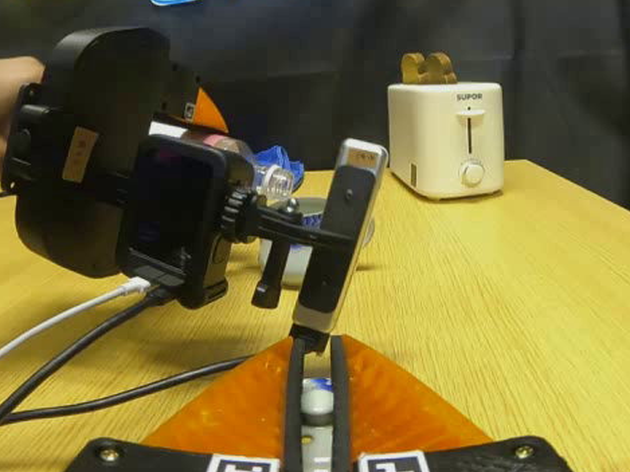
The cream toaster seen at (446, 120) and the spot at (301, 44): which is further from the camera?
the spot at (301, 44)
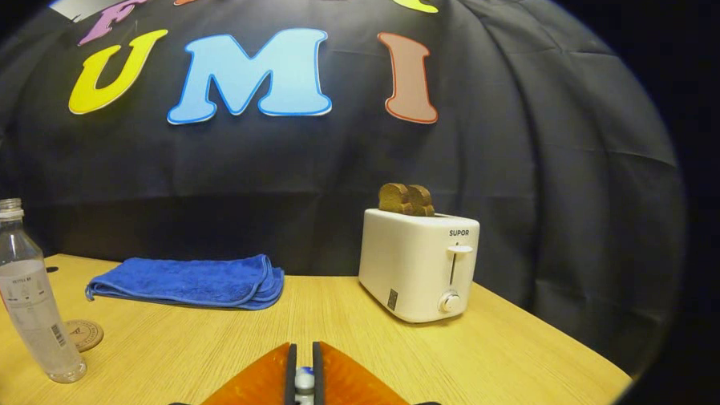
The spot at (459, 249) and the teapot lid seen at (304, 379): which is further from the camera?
the spot at (459, 249)
